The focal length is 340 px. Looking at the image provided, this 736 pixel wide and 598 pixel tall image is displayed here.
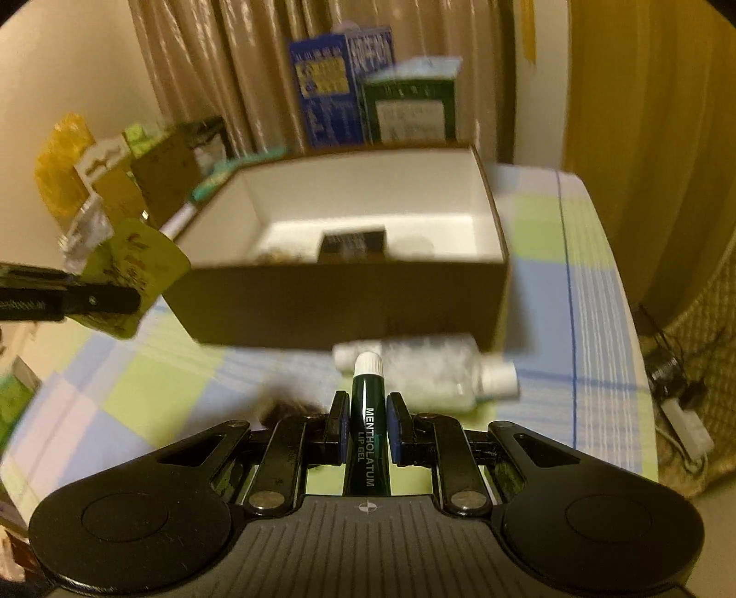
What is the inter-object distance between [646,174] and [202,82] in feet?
6.049

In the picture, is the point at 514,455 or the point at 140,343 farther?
the point at 140,343

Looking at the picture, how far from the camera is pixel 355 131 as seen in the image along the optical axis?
0.446m

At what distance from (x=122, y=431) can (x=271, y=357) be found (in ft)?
0.662

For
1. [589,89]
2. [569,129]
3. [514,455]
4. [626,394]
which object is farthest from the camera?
[569,129]

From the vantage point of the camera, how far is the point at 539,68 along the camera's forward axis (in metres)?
0.584

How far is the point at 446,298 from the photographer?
258 millimetres

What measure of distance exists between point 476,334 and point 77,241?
1.275 meters

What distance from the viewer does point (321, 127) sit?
455 mm

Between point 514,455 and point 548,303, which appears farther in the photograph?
point 548,303

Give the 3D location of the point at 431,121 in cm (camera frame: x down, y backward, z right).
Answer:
(-25.7, -39.3, 8.4)

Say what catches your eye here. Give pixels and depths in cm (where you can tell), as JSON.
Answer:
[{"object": "box", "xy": [350, 303], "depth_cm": 27.9}, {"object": "dark green lip gel tube", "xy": [368, 428], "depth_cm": 11.6}, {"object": "dark scrunchie", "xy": [285, 410]}]

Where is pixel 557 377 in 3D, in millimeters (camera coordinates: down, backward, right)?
(55, -278, 175)

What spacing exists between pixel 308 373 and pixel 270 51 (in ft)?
4.914

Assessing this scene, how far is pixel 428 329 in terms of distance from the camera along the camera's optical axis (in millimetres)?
288

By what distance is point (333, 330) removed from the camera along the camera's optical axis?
1.016 ft

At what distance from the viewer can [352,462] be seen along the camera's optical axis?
0.348ft

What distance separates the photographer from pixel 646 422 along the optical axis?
22.7 cm
